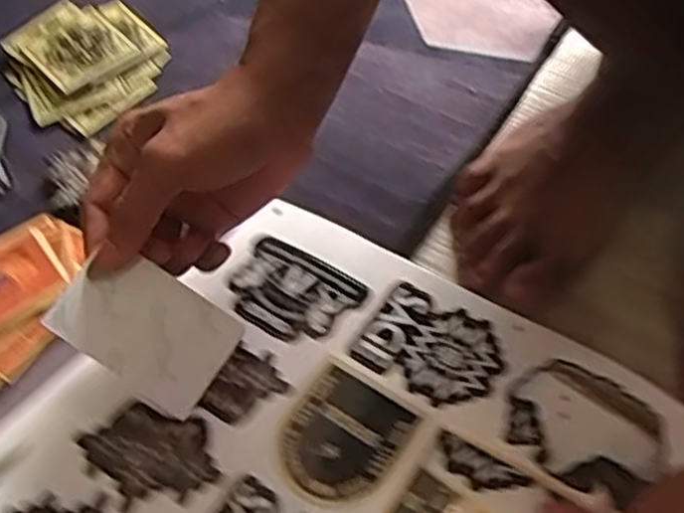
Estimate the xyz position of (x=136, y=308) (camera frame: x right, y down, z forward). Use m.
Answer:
(-0.099, 0.025, 0.362)

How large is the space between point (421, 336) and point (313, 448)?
8.5 cm

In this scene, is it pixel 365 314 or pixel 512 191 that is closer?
pixel 365 314

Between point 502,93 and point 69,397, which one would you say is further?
point 502,93

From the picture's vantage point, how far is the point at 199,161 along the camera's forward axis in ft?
1.15

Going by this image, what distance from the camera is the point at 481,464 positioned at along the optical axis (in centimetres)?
38.2

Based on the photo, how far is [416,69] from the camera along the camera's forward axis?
21.98 inches

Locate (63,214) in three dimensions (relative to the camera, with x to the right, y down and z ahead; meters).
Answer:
(-0.183, -0.028, 0.488)

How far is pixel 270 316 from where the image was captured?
42.3 centimetres

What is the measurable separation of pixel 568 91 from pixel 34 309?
1.279 ft

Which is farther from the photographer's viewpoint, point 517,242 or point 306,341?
point 517,242

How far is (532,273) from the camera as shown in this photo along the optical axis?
17.79 inches

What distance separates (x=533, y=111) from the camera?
1.767ft

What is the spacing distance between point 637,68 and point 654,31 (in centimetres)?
2.3

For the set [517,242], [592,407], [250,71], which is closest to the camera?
[250,71]

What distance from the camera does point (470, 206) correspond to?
47.9cm

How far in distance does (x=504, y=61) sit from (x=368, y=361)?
27.2 cm

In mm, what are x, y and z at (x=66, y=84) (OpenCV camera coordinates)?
(-203, -127, 548)

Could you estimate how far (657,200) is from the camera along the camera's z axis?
0.48 meters

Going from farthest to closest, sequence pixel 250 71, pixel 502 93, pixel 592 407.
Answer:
pixel 502 93 → pixel 592 407 → pixel 250 71

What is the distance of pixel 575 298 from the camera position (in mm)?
457

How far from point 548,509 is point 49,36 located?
0.48 metres

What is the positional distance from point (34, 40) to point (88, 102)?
7.9cm
